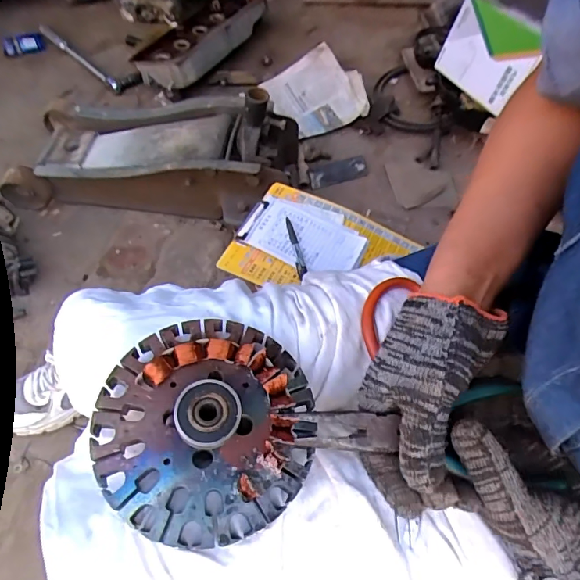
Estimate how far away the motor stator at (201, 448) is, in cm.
28.1
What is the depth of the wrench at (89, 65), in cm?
116.5
